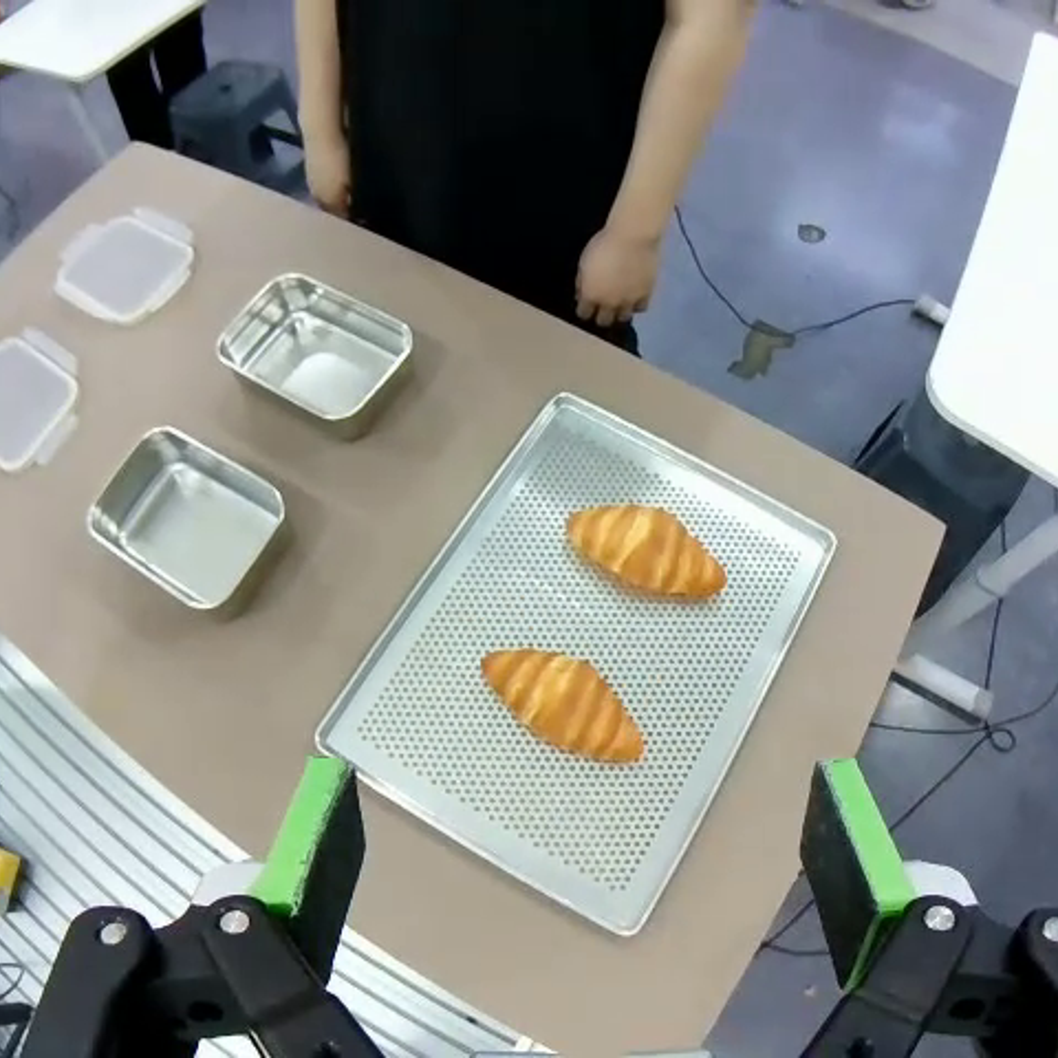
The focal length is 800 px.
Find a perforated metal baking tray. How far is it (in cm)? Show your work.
Position in the image: (752, 554)
Edges: (431, 566), (741, 743)
Apparent size = √((741 - 431)² + (743 - 566)²) = 357 px
Actual size ≈ 30.9 cm
Distance from the camera = focal length · actual size / apparent size = 800 · 30.9 / 357 = 69.2 cm
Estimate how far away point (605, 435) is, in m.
0.764
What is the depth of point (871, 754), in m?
1.550
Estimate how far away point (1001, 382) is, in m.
0.834
